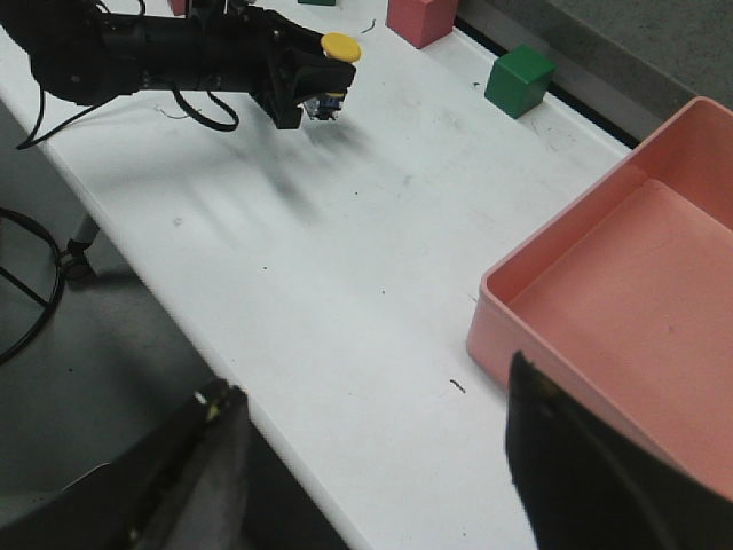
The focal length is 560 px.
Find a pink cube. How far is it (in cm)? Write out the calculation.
Pixel: (420, 22)
Opposite edges: (387, 24), (452, 24)
Span in pixels = 452 - 387 = 65 px
True span ≈ 7.8 cm
Depth = focal length × true span / span in pixels = 560 × 7.8 / 65 = 67.2 cm
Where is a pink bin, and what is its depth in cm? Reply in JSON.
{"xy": [614, 298], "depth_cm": 49.6}
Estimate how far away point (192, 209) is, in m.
0.52
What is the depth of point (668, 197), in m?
0.57
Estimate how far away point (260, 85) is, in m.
0.48
